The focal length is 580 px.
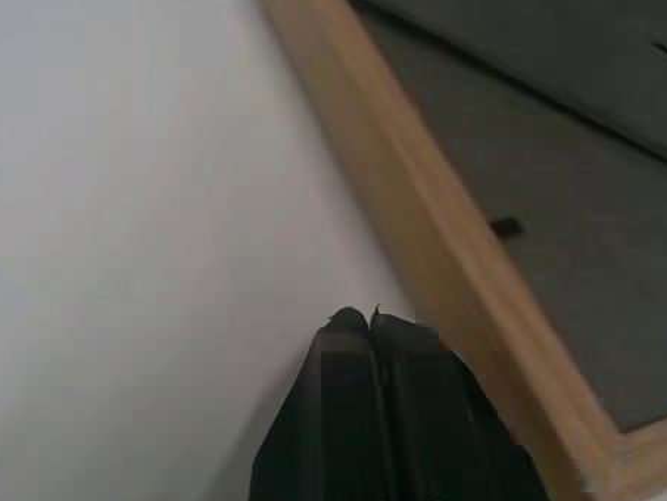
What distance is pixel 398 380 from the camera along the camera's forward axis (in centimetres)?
6.9

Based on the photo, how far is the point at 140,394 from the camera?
0.095 metres

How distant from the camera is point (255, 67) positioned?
0.499 feet

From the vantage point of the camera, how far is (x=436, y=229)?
0.318 ft

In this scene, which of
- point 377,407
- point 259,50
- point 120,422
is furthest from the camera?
point 259,50

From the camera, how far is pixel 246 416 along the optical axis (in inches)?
3.74

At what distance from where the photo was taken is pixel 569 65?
13.0 cm

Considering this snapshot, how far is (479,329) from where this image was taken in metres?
0.091

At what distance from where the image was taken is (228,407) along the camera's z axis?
95 millimetres

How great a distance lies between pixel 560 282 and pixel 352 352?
0.039 metres

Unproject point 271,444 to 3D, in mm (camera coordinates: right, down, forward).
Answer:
(-7, 23, 67)

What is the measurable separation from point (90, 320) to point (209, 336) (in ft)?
0.070

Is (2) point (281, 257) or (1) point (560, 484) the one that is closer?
(1) point (560, 484)

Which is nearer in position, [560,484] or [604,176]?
[560,484]

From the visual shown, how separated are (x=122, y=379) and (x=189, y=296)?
19 mm

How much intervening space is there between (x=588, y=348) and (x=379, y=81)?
62 millimetres

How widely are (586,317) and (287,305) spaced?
5.2cm

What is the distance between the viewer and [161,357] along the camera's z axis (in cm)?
9.9

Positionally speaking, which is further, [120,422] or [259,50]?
[259,50]

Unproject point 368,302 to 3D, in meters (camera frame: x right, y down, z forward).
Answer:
(0.007, 0.010, 0.115)

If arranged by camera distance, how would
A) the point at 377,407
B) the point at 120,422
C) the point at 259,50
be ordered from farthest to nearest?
the point at 259,50 → the point at 120,422 → the point at 377,407

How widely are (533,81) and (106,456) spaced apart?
108 mm

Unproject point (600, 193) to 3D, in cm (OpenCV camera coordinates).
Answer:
(4.9, -1.0, 10.9)
